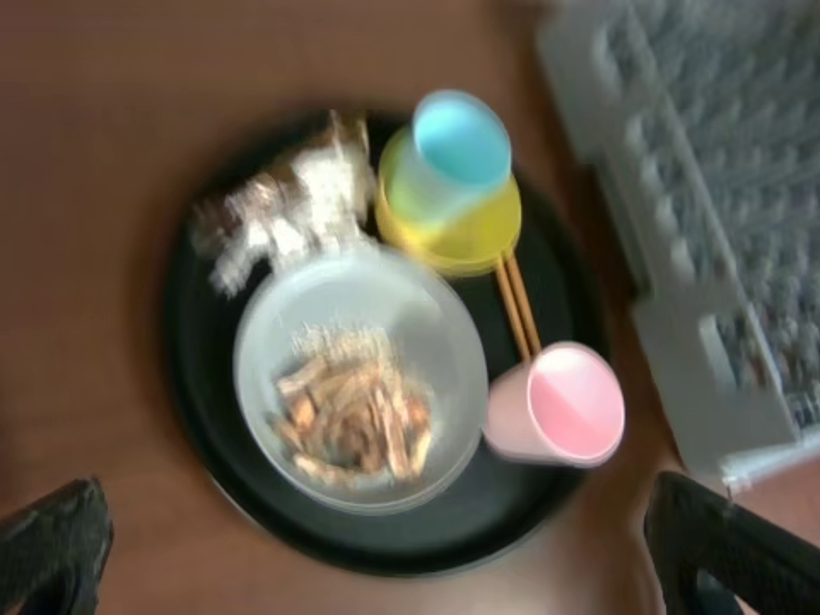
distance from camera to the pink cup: 0.39 meters.
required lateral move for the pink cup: Right.
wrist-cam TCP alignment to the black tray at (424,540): Right: 0.03 meters and down: 0.24 meters.
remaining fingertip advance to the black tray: 0.20 meters.
